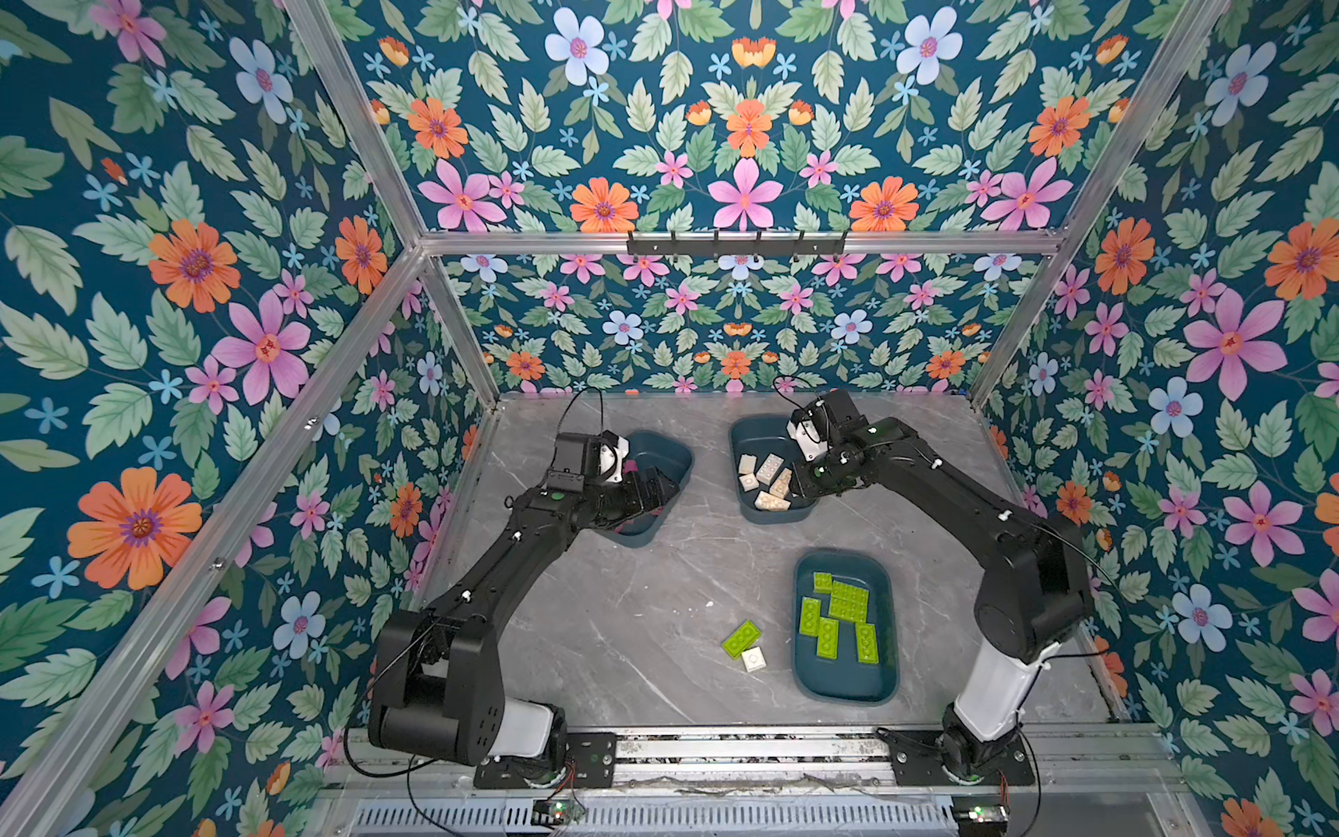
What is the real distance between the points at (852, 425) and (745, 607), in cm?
39.1
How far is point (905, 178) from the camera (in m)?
0.87
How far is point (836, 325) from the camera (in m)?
1.12
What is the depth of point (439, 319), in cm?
104.8
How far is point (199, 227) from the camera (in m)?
0.57
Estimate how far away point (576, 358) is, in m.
1.17
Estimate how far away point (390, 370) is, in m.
0.90
